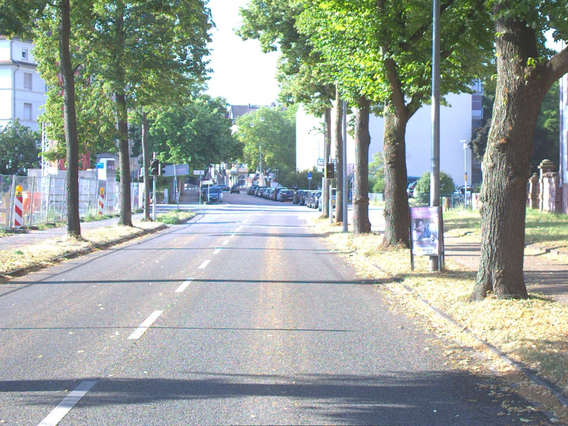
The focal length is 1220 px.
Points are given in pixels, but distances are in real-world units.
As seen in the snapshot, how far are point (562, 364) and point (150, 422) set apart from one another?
375 centimetres

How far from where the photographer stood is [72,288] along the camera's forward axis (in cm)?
2092

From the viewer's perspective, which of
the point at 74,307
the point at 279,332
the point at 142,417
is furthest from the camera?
the point at 74,307

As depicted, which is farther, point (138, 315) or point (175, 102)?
point (175, 102)

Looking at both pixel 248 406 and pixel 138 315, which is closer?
pixel 248 406

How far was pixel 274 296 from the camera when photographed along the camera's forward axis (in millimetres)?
18842

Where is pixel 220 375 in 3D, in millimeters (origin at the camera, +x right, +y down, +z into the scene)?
(-545, 1399, 10538)

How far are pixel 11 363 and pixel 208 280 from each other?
1104cm

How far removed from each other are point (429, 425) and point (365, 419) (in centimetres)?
47

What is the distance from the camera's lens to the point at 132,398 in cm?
922

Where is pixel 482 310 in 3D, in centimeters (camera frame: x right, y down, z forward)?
(239, 117, 1466)

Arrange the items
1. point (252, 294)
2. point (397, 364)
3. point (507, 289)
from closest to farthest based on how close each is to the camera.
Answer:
point (397, 364)
point (507, 289)
point (252, 294)

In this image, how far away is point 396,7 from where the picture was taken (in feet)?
86.3

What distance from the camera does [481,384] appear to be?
10029mm

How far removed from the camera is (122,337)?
13373 mm

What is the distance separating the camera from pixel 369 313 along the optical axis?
16.1 meters

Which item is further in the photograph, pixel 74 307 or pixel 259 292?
pixel 259 292

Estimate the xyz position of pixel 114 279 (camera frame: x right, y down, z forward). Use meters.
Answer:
(-3.20, 1.25, 22.89)

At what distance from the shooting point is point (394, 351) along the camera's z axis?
12.1m

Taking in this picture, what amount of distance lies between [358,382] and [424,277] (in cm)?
1192

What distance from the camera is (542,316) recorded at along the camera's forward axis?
14080 millimetres

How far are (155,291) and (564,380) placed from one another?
11.4 metres

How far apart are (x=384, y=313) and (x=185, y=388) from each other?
6800 millimetres
